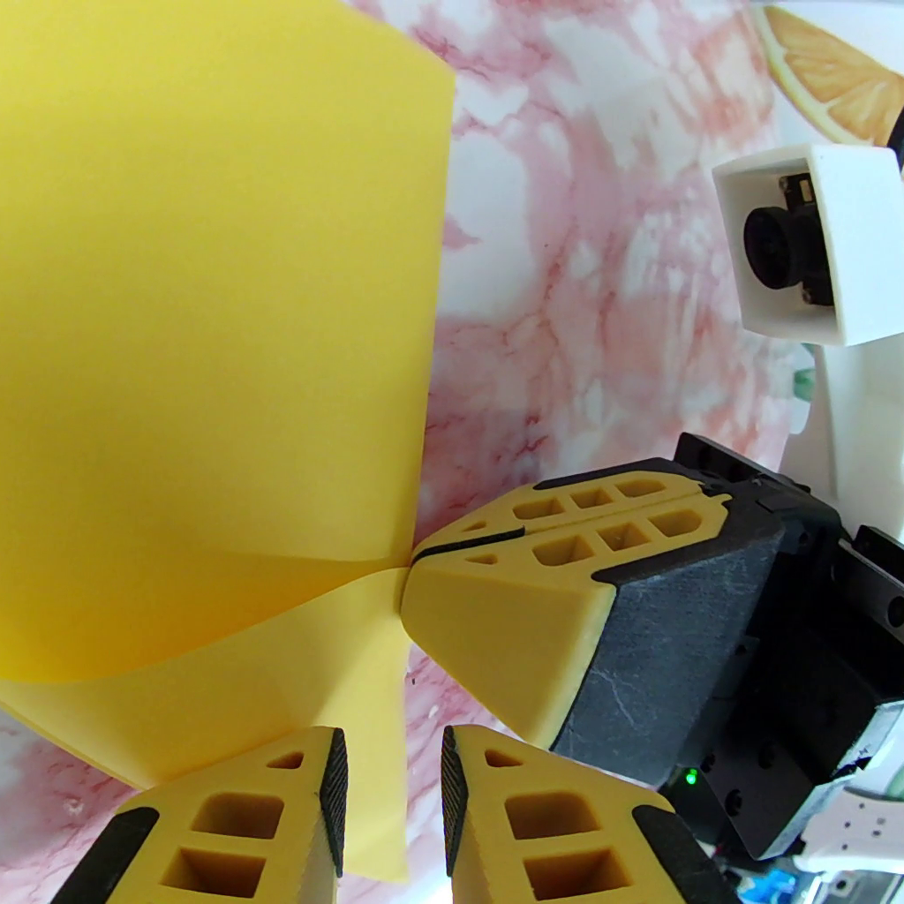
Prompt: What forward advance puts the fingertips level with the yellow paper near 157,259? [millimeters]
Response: 20 mm.

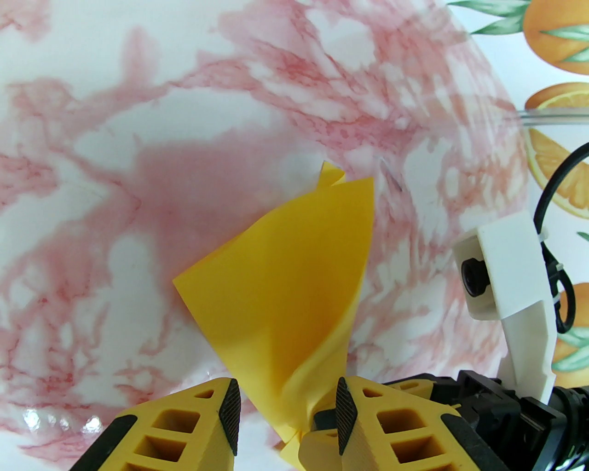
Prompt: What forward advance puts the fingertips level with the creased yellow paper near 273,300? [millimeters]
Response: 31 mm.

